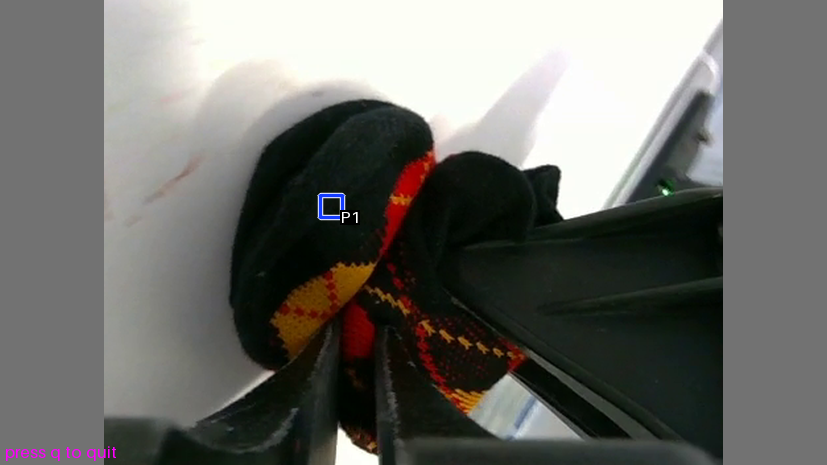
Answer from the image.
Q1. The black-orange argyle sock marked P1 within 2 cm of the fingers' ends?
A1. No.

